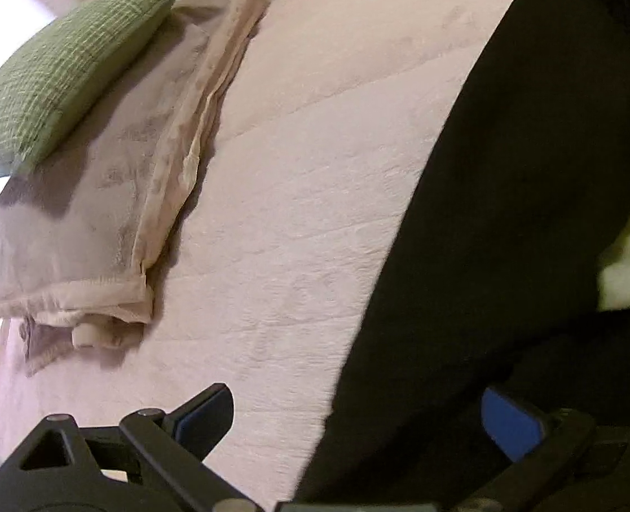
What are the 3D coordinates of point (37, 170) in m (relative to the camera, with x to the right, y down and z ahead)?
(-0.328, -0.106, 0.410)

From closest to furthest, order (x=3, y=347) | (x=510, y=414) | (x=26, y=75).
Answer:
(x=510, y=414), (x=26, y=75), (x=3, y=347)

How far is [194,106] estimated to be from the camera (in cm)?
50.1

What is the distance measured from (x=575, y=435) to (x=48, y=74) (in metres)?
0.564

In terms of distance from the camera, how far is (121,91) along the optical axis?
464mm

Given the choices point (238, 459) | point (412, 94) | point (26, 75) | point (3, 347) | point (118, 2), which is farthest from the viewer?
point (3, 347)

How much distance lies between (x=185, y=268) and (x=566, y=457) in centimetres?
36.2

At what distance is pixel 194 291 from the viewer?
359mm

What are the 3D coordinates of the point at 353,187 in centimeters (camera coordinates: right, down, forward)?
(2.8, -5.0, 30.7)

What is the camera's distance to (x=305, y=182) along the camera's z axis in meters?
0.343

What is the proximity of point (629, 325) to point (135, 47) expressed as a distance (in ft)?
2.057

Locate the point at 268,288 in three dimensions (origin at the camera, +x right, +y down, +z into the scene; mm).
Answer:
(-34, 24, 307)

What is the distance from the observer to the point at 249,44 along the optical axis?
1.953 ft

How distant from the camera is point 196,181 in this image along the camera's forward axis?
455 millimetres

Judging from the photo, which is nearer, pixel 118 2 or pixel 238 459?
pixel 238 459

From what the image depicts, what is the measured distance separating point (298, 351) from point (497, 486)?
209mm

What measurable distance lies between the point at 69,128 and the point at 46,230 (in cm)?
14.0

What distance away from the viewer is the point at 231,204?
0.390 m

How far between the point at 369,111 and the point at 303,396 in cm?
23.6

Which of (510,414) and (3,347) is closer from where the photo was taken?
(510,414)

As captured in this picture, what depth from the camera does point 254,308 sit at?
1.006 ft

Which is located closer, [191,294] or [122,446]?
[122,446]

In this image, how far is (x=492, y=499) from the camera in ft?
0.193
